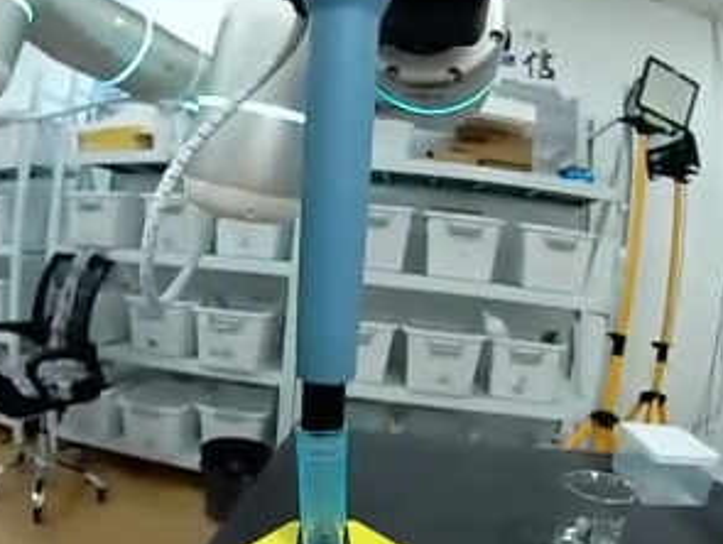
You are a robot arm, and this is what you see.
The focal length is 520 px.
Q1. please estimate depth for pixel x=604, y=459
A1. Looks like 64.6 cm.

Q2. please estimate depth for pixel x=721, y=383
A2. Looks like 217.7 cm.

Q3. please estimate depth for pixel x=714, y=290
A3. Looks like 218.0 cm.

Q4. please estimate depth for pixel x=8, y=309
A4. Looks like 206.4 cm.

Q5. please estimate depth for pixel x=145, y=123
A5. Looks like 203.4 cm.

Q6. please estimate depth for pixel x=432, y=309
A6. Looks like 220.9 cm.

